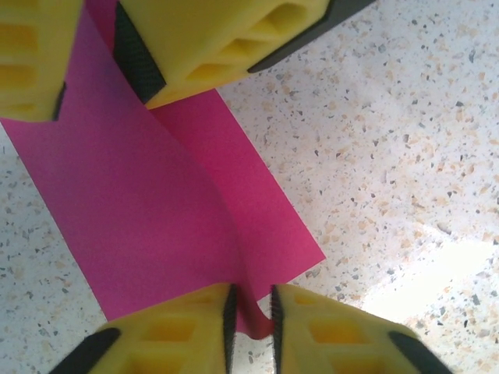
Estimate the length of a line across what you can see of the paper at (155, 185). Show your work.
Actual size: about 9.4 cm
Edges: (67, 243), (240, 130)
Apparent size = sqrt((240 - 67)^2 + (243 - 130)^2) = 207 px
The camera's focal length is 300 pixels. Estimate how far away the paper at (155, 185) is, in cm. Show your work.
Depth = focal length * actual size / apparent size = 300 * 9.4 / 207 = 13.6 cm
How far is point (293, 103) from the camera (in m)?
0.133
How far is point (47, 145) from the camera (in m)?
0.140
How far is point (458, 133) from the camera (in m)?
0.125
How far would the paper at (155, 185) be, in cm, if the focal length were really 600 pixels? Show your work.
Depth = focal length * actual size / apparent size = 600 * 9.4 / 207 = 27.2 cm
